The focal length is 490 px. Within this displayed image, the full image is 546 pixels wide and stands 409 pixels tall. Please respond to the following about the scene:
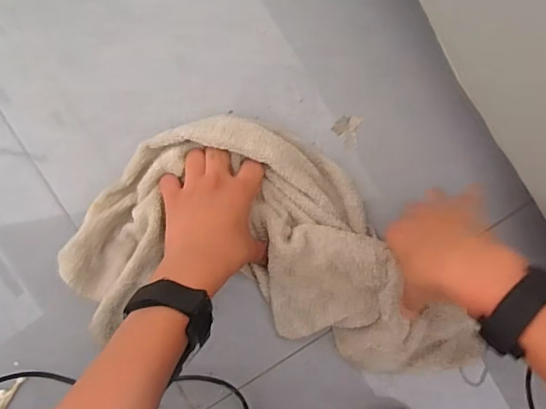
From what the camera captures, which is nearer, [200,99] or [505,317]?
[505,317]

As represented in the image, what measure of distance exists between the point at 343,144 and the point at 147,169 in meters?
0.21

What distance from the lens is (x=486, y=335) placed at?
1.104ft

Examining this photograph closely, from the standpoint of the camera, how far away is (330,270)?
0.52 m

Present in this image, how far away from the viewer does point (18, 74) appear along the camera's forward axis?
0.50 metres

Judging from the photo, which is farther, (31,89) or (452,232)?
(31,89)

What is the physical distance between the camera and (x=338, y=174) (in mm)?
515

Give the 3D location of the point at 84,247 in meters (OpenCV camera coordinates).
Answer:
(-0.184, 0.042, 0.482)

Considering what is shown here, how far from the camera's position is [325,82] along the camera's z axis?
52.8 cm

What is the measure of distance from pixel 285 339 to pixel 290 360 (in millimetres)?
25

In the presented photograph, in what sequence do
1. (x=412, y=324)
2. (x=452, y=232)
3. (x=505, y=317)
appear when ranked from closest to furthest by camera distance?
(x=505, y=317)
(x=452, y=232)
(x=412, y=324)

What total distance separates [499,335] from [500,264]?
0.161ft

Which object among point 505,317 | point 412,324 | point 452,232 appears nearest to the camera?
point 505,317

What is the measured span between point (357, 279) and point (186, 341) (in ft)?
0.68

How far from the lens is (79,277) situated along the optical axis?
48.8 cm

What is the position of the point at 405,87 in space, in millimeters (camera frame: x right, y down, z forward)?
(142, -126, 531)

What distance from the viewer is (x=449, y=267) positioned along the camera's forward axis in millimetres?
357

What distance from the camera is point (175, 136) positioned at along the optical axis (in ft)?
1.59

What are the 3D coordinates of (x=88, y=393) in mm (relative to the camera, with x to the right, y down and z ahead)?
(-117, 120, 314)

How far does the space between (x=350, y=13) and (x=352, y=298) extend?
30.0cm

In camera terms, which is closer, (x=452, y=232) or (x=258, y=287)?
(x=452, y=232)

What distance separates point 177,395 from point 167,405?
0.048 ft

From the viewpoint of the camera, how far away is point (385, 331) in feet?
1.67
